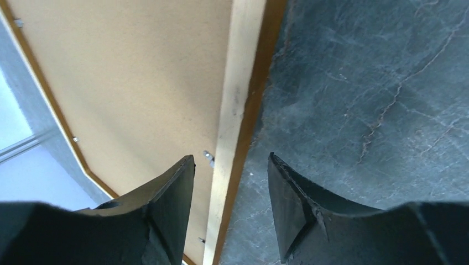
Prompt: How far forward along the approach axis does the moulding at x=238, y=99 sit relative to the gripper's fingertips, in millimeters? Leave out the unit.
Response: 22

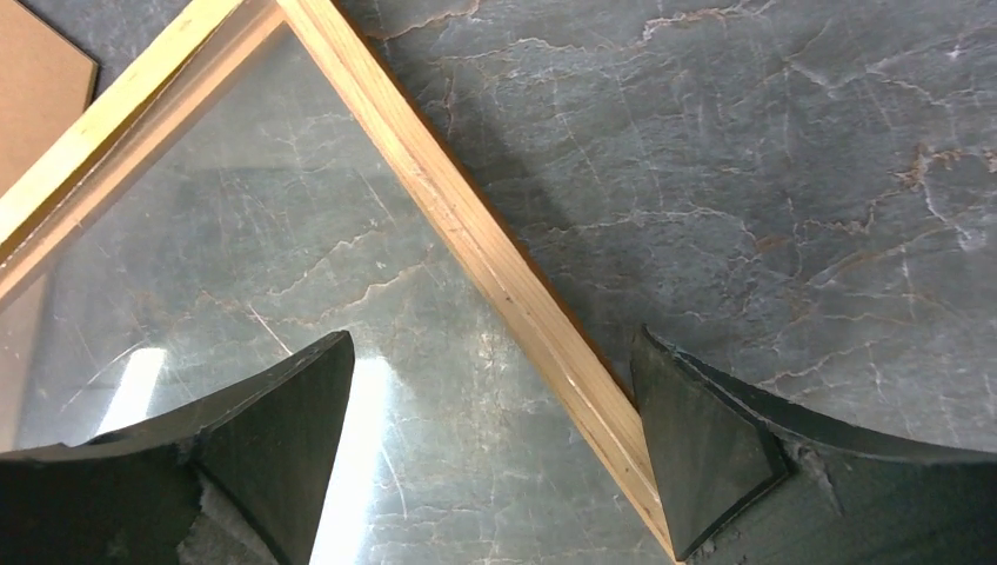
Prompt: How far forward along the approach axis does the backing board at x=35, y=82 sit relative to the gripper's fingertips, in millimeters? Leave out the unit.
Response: 166

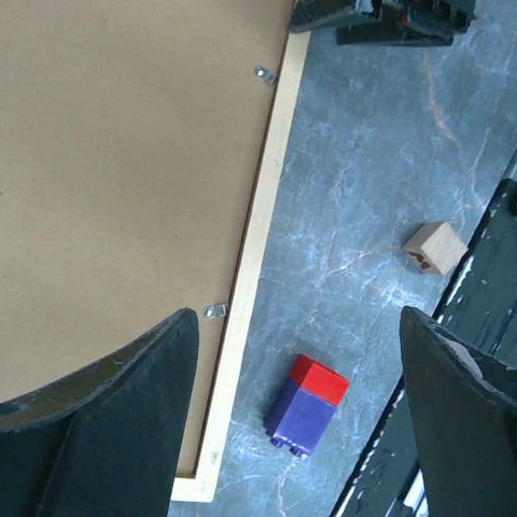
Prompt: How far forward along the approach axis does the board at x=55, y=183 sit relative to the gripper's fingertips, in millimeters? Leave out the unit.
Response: 149

